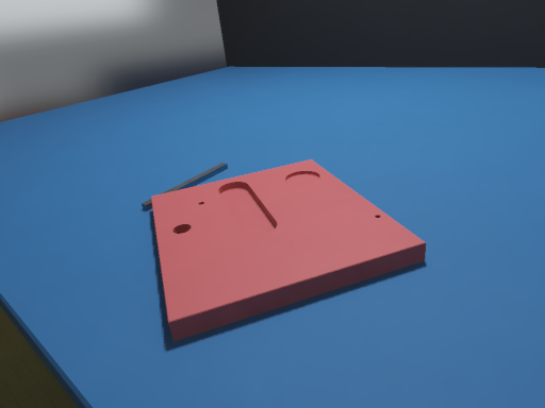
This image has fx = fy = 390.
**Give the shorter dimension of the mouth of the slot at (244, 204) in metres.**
Approximately 0.030 m.

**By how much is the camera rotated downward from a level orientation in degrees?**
Approximately 26 degrees.

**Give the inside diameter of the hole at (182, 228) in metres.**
Approximately 0.015 m.

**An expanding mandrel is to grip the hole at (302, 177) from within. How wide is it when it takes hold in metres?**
Approximately 0.034 m.

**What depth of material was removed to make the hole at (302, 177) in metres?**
Approximately 0.003 m.

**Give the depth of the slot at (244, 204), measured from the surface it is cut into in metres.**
Approximately 0.007 m.

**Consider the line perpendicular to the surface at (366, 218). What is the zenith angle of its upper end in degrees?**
Approximately 0 degrees.

